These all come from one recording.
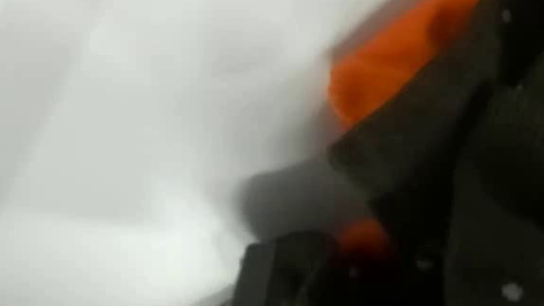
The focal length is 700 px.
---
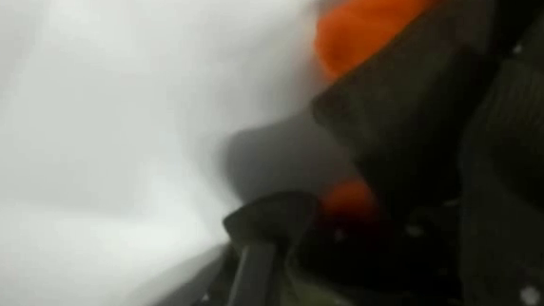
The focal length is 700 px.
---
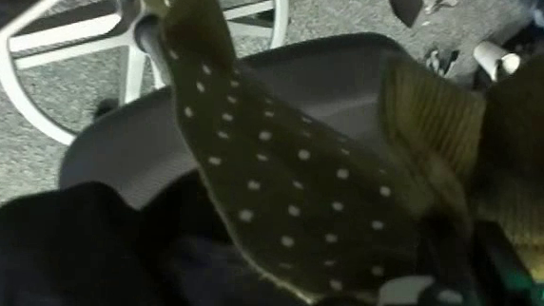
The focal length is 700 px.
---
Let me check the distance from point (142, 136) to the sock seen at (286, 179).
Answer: 557 millimetres.
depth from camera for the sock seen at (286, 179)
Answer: 178 millimetres.
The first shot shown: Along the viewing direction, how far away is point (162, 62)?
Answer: 176 millimetres.
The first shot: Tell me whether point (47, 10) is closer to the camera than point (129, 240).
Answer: Yes.
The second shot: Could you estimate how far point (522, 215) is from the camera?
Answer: 130 millimetres.
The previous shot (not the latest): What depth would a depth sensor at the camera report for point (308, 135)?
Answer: 193 millimetres.
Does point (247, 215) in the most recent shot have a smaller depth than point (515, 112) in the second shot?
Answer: No.
